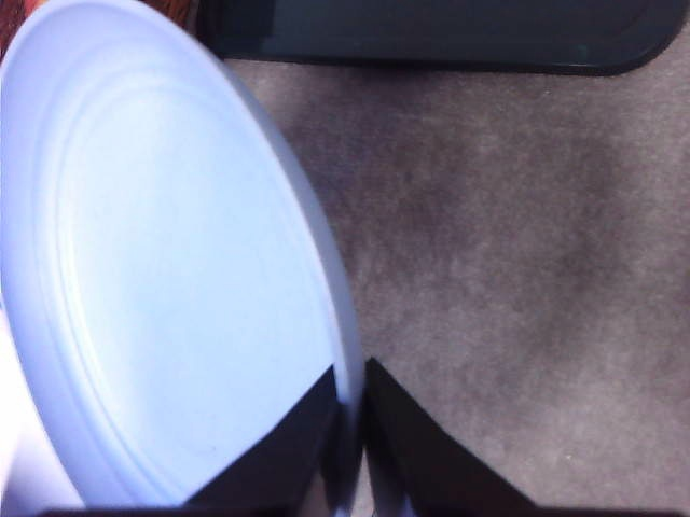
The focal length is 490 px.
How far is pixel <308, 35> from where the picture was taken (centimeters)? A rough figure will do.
27 centimetres
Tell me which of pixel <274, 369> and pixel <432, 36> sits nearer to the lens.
Pixel <274, 369>
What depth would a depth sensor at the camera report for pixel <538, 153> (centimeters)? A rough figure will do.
20 centimetres
